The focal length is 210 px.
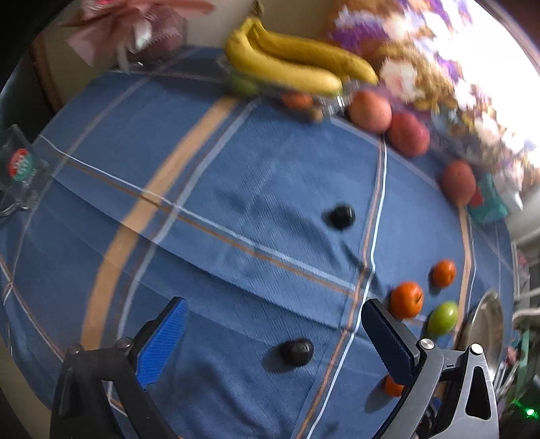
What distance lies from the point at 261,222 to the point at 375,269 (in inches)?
5.00

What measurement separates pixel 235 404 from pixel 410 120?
0.419m

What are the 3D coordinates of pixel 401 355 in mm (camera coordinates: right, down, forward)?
(52, 48, 63)

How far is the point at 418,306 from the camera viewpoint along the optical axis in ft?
0.535

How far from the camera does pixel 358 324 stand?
0.176 meters

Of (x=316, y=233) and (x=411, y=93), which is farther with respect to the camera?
(x=411, y=93)

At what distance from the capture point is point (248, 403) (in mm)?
136

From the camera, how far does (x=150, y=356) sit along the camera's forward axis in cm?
6.3

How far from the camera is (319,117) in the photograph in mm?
238

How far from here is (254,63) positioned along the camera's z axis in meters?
0.190

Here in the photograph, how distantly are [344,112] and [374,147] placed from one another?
75 millimetres

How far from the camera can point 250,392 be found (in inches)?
5.53

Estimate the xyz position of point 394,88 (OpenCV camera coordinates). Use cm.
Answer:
(20.5, -25.1, 23.7)

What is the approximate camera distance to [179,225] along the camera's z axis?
0.175 meters

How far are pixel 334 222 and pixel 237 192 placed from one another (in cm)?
10.0

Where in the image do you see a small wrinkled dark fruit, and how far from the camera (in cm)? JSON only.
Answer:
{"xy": [297, 351], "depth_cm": 14.5}

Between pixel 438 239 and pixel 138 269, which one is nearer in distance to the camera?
pixel 138 269

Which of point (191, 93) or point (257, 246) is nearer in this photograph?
point (257, 246)
